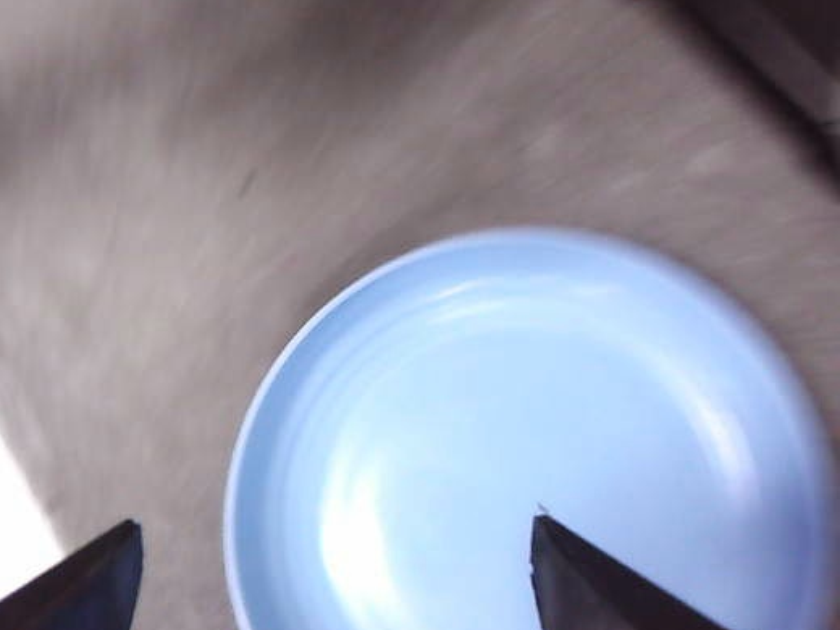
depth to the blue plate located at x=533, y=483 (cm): 26
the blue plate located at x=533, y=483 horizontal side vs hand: right
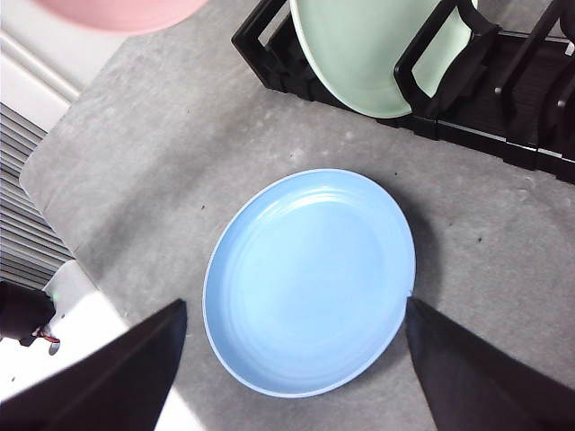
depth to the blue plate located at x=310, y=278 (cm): 36
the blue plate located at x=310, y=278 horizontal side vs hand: right
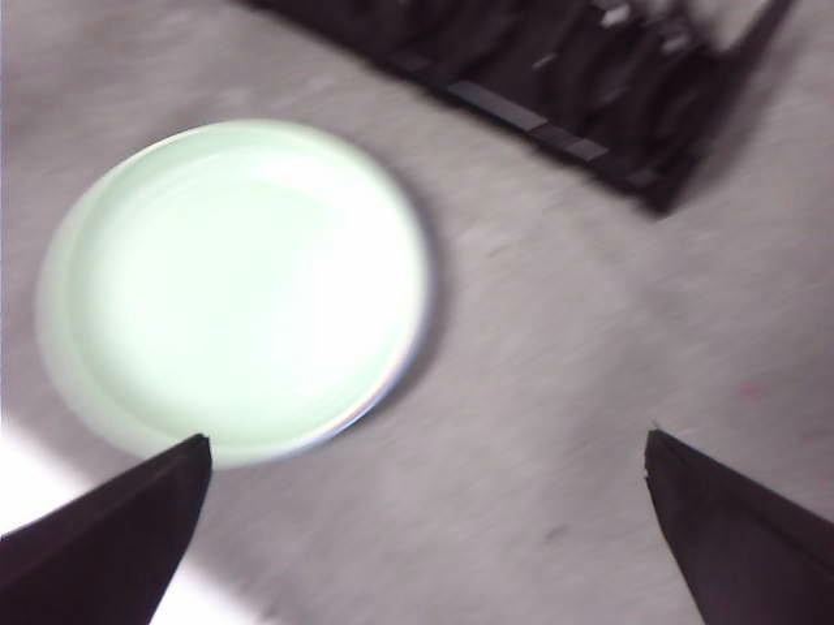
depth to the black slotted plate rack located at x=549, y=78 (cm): 37
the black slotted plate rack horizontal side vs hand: right
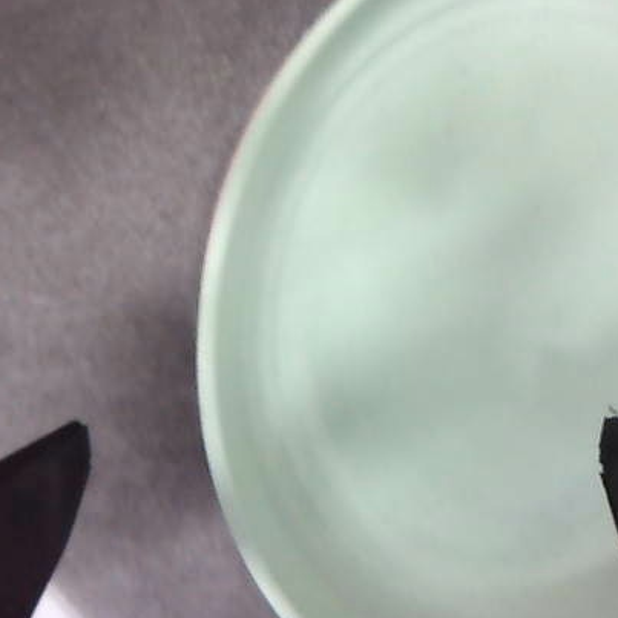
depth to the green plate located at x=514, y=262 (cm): 20
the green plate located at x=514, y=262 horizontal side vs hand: right
